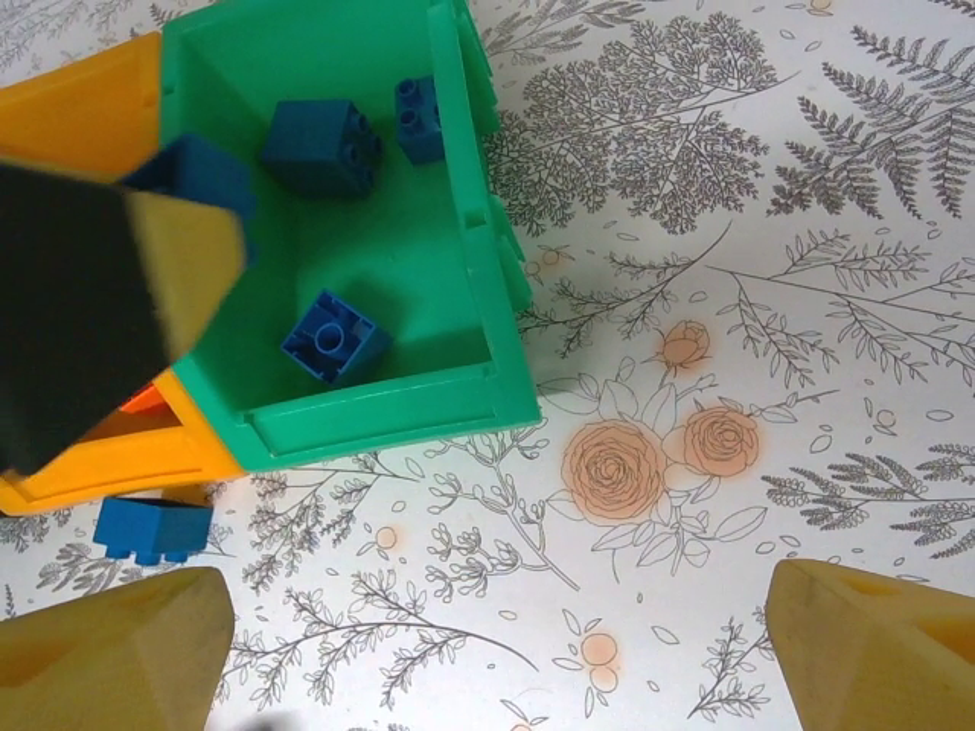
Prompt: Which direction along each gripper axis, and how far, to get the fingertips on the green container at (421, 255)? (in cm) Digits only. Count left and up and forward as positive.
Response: 3.2, 0.3, 19.7

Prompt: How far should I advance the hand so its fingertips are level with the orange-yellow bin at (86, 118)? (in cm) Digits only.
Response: 21.9

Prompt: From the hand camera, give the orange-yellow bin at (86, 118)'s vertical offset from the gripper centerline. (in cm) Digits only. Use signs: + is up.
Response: 6.1

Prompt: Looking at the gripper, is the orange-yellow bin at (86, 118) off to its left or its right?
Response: left

